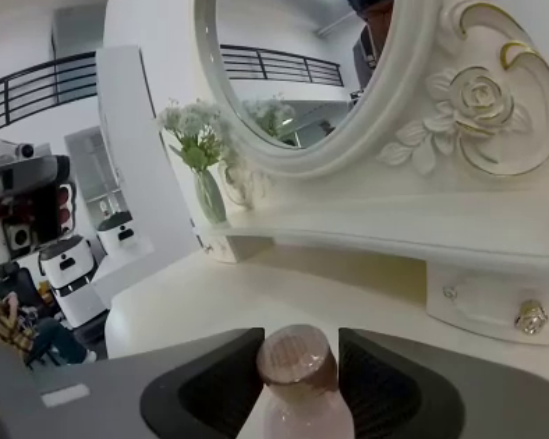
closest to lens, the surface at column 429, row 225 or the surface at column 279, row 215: the surface at column 429, row 225
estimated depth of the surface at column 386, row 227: 7.3 inches
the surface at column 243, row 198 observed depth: 22.0 inches
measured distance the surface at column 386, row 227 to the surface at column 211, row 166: 18.5 inches
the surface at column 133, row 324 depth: 14.5 inches
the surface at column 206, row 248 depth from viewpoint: 21.7 inches
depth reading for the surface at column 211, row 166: 21.2 inches
